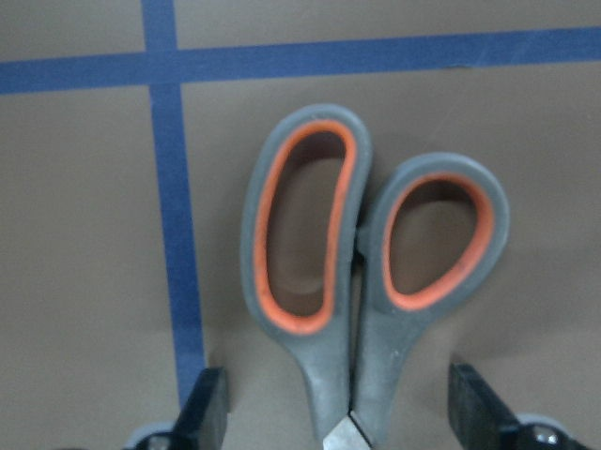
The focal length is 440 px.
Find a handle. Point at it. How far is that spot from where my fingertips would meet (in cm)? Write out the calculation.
Where the fingertips would meet: pixel (334, 383), depth ~ 16.0 cm
Handle: pixel (315, 337), depth ~ 13.3 cm
Ahead = object depth - fingertip depth = 13.3 - 16.0 = -2.7 cm
Right of the fingertips ~ -0.8 cm
Down from the fingertips ~ -2.4 cm
Straight-line distance = sqrt(ahead**2 + right**2 + down**2) = sqrt((-2.7)**2 + (-0.8)**2 + (-2.4)**2) = 3.7 cm
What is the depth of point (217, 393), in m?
0.135
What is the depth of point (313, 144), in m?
0.137
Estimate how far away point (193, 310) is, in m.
0.145
